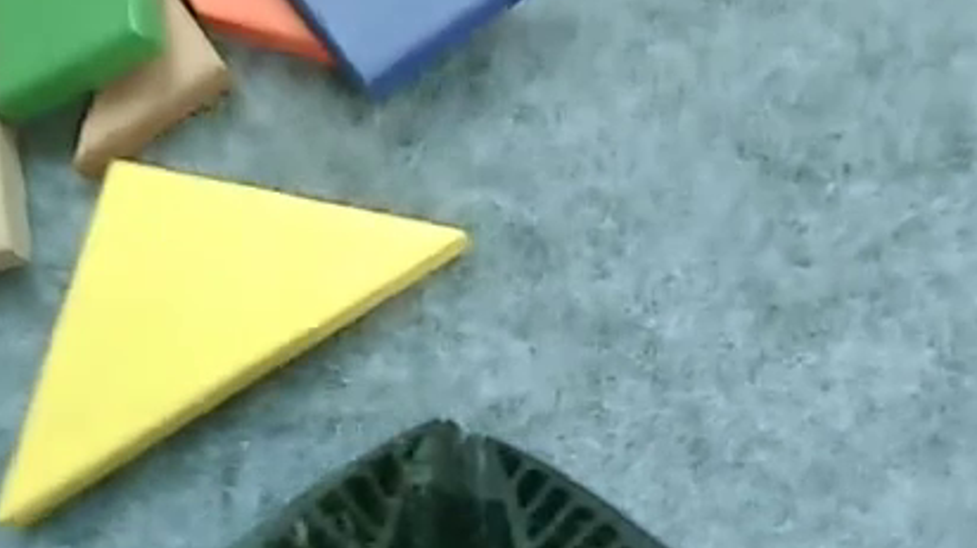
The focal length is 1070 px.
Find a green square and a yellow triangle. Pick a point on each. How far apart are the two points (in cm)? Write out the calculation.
Green square: pixel (69, 3), depth ≈ 20.2 cm
Yellow triangle: pixel (190, 297), depth ≈ 19.2 cm
Gap across the image ≈ 6.1 cm
Depth gap = 20.2 - 19.2 = 1.0 cm
Total distance = √(gap across the image² + depth gap²) = √(6.1² + 1.0²) = 6.2 cm
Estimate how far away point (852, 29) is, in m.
0.217
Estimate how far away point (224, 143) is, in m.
0.212
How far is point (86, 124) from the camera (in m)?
0.205
